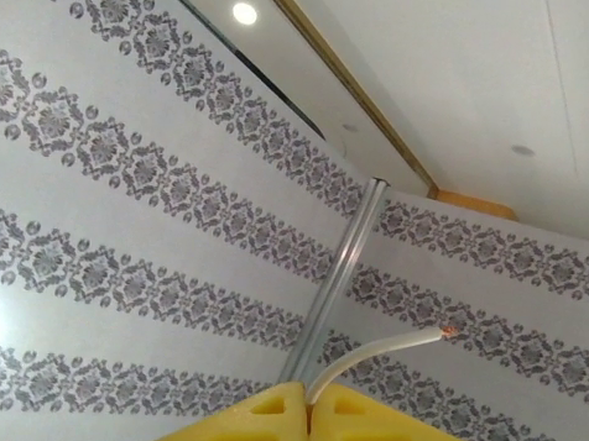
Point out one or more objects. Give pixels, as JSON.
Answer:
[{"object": "single white wire", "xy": [387, 344]}]

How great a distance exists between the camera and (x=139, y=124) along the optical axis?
0.56 meters

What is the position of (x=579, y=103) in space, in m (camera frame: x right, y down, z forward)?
(1.336, -0.550, 2.244)

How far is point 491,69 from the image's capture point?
7.581 feet

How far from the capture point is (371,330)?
33.95 inches

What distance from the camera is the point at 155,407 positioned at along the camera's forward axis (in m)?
0.69

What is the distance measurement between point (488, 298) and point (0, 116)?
0.70 metres

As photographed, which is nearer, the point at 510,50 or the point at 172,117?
the point at 172,117

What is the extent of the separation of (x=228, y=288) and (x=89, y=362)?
221mm

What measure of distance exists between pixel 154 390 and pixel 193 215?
0.26 metres

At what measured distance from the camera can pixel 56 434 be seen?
22.82 inches

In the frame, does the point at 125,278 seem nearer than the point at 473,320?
Yes

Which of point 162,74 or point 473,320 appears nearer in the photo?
point 162,74

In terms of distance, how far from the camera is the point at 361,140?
12.933 ft

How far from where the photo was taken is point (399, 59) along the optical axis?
2607 millimetres

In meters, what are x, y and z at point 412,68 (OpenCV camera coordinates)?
(0.637, -0.819, 2.623)

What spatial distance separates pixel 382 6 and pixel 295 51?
89.5cm

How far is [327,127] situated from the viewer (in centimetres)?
405.4
